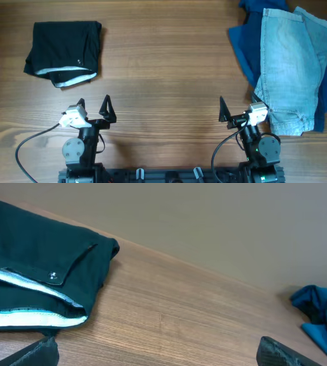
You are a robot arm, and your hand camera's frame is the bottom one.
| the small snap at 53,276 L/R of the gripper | left |
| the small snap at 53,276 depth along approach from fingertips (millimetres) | 195 |
